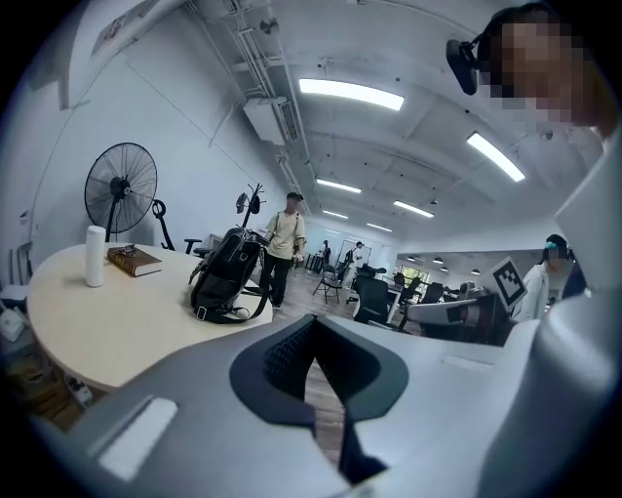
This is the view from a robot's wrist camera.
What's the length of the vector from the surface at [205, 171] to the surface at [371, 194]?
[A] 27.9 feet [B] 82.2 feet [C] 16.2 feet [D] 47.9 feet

C

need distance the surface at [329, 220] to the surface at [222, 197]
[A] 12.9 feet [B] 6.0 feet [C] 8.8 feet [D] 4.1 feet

A

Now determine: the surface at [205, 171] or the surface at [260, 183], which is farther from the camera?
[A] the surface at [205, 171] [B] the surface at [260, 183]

B

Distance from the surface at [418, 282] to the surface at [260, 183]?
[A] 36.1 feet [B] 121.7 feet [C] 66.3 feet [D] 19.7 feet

D

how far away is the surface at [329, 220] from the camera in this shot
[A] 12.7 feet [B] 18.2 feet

B

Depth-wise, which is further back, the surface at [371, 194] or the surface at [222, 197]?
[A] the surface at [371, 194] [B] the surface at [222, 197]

A

